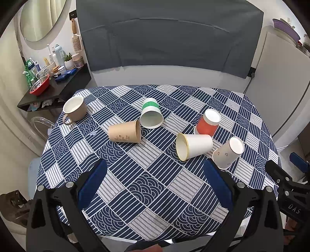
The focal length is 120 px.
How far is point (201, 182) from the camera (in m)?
0.279
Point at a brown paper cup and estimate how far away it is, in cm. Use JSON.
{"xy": [125, 131], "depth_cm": 31.1}
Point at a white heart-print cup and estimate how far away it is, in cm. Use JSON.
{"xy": [228, 153], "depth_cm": 25.3}
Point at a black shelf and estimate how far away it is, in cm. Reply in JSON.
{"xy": [56, 89], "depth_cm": 46.4}
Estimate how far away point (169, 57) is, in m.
0.622
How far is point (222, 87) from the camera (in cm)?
76.9
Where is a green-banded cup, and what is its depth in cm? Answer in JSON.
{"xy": [151, 114], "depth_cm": 36.2}
